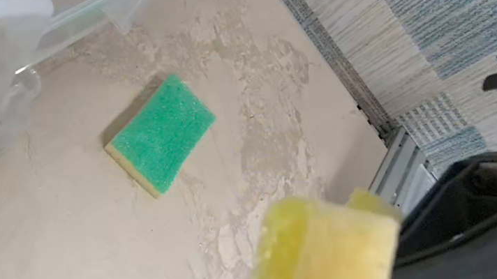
(1) If you stood in front of the camera, facing it, which way, left or right, would you turn your head to look straight at the green-topped sponge?
Solution: right
(2) Suppose the image is mirrored across its vertical midline. Is the green-topped sponge then left or right of centre?
Solution: right
